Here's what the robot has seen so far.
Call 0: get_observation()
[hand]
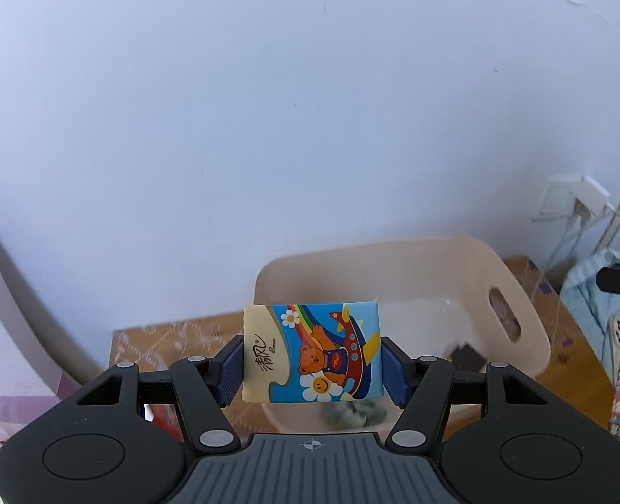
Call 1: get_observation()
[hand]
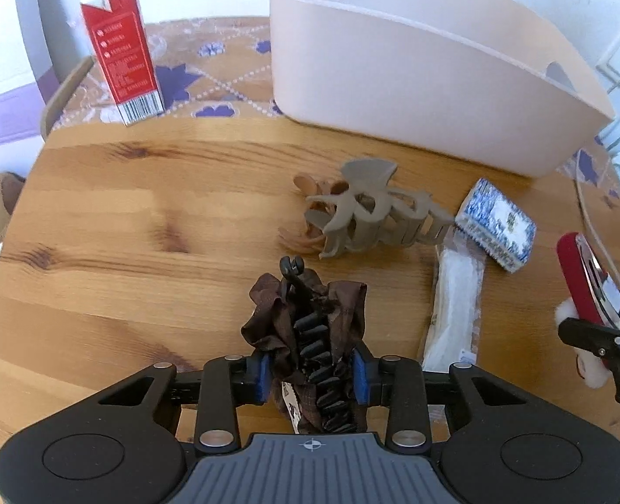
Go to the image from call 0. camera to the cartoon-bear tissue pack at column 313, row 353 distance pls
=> The cartoon-bear tissue pack at column 313, row 353 has a depth from the camera of 12.1 cm.
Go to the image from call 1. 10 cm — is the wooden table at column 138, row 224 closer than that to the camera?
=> No
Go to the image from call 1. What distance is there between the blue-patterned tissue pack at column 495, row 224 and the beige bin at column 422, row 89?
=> In the real scene, the blue-patterned tissue pack at column 495, row 224 and the beige bin at column 422, row 89 are separated by 9.8 cm, point to point.
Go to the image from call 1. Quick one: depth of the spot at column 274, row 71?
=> Measured from the camera, the spot at column 274, row 71 is 20.5 cm away.
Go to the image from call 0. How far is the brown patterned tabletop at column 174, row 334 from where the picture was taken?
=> The distance between the lens and the brown patterned tabletop at column 174, row 334 is 39.6 cm.
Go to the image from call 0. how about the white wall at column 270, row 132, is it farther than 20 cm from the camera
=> Yes
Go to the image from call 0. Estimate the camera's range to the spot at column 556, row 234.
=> The camera's distance to the spot at column 556, row 234 comes out to 41.7 cm.
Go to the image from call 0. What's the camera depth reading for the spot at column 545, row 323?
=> The distance from the camera to the spot at column 545, row 323 is 37.6 cm.
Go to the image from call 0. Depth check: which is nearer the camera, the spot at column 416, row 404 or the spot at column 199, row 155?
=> Comparing the spot at column 416, row 404 with the spot at column 199, row 155, the nearer to the camera is the spot at column 416, row 404.
